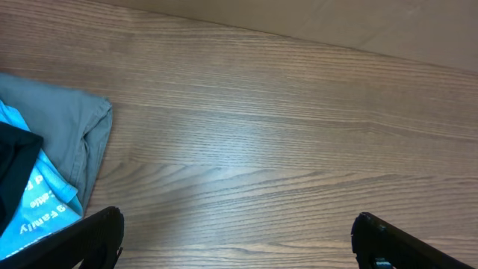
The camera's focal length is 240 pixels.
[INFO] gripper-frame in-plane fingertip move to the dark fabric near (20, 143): left by 22 cm, down by 4 cm
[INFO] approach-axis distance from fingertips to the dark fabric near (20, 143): 14 cm
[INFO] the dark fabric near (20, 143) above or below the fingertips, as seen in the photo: above
